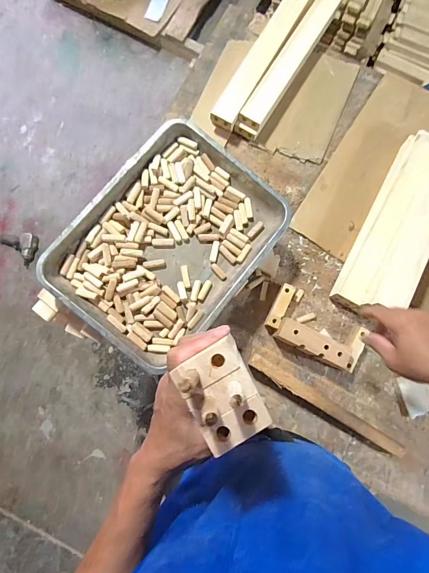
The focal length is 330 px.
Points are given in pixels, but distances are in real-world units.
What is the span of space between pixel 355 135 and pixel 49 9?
1737 mm

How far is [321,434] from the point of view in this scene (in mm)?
659

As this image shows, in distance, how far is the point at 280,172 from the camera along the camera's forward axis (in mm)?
741

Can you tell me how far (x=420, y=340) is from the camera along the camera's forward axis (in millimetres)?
416

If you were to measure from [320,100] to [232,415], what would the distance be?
78.5 cm

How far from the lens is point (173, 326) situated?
58.0cm

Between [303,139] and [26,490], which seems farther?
[26,490]

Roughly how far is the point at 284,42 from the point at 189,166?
40.3 cm

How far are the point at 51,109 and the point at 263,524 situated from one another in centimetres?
181.1

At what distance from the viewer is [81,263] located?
1.895ft

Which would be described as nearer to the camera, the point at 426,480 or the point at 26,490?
the point at 426,480

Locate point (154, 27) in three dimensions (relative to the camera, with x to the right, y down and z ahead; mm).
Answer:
(-279, -1210, 1523)

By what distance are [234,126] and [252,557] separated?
74.6cm

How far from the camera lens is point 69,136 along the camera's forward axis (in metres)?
1.494

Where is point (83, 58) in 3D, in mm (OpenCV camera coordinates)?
(-620, -1079, 1546)

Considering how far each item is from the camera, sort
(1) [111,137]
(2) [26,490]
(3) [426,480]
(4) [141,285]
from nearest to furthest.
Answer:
(4) [141,285]
(3) [426,480]
(2) [26,490]
(1) [111,137]

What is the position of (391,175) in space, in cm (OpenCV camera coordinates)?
(39.0, -24.4, 71.7)

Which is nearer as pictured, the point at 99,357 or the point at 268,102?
the point at 268,102

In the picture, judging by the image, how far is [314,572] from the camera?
234mm

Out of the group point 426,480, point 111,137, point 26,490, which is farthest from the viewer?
point 111,137

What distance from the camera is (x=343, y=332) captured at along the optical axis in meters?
0.691

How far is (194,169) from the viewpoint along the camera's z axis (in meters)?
0.617

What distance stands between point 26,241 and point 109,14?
3.759 ft
